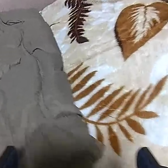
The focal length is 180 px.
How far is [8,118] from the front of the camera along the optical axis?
14.1 centimetres

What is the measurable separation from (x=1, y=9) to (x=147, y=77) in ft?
1.507

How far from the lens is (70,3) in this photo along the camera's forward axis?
0.415 metres

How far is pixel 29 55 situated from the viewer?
0.188 m

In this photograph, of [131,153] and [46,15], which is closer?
[131,153]

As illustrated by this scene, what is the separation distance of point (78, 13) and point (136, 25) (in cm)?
14.3

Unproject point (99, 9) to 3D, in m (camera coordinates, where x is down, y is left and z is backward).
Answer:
(-0.160, -0.035, -0.357)

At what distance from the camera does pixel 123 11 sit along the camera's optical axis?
1.074ft

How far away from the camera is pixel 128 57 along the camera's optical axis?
253 millimetres

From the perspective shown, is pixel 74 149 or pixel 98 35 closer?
pixel 74 149

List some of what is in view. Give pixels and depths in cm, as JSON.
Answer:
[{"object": "blanket", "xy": [166, 89], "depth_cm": 20.0}]

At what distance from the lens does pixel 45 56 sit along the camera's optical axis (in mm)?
184

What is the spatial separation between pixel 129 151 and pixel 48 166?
91mm

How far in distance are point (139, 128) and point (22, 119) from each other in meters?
0.121

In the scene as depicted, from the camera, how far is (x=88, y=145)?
0.121 metres

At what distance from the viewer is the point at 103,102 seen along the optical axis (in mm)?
221

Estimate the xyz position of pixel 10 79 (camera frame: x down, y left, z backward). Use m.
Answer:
(-0.006, 0.076, -0.174)

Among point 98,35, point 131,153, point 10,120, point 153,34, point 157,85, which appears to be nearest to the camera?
point 10,120
